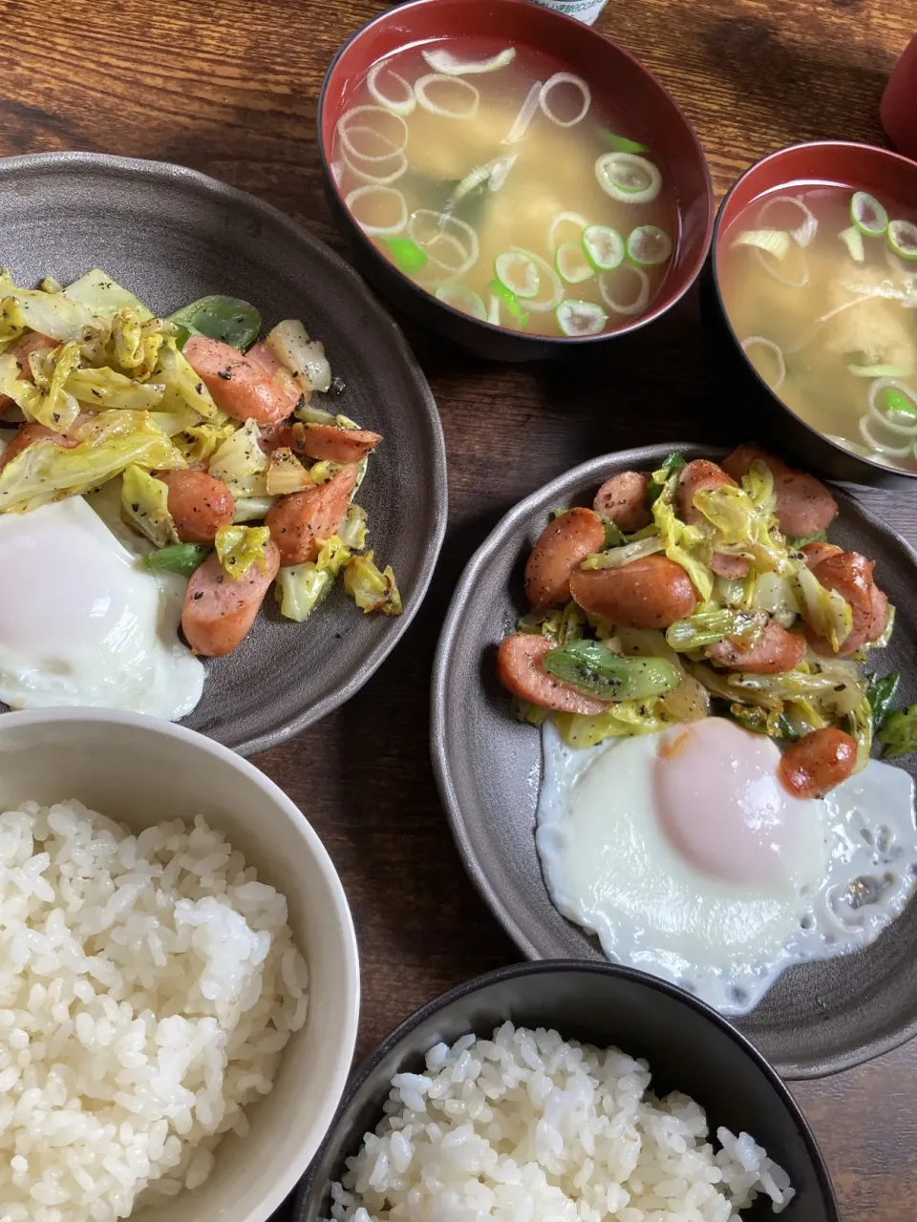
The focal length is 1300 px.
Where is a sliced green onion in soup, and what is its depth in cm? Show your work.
Position in the image: (467, 66)
Edges: (427, 61), (515, 57)
Size in the image = √((515 − 427)² + (61 − 57)²) = 88 px
True size ≈ 2.6 cm
Distance from the camera = focal length × true size / size in the image = 1300 × 2.6 / 88 = 38.4 cm
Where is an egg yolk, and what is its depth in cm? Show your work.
Position in the image: (725, 802)
Edges: (677, 727), (776, 876)
Size in the image = √((776 − 677)² + (876 − 727)²) = 179 px
True size ≈ 4.8 cm
Distance from the camera = focal length × true size / size in the image = 1300 × 4.8 / 179 = 34.9 cm
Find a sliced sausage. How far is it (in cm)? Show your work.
Position in the image: (636, 593)
Edges: (570, 590), (695, 596)
Size in the image = √((695 − 570)² + (596 − 590)²) = 125 px
True size ≈ 3.3 cm
Distance from the camera = focal length × true size / size in the image = 1300 × 3.3 / 125 = 34.3 cm
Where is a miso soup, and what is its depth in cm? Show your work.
Position in the image: (507, 187)
Edges: (356, 94), (662, 280)
Size in the image = √((662 − 356)² + (280 − 94)²) = 358 px
True size ≈ 10.6 cm
Distance from the camera = focal length × true size / size in the image = 1300 × 10.6 / 358 = 38.5 cm
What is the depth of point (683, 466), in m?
0.36
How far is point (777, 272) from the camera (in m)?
0.40
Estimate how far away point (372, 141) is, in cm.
38.0
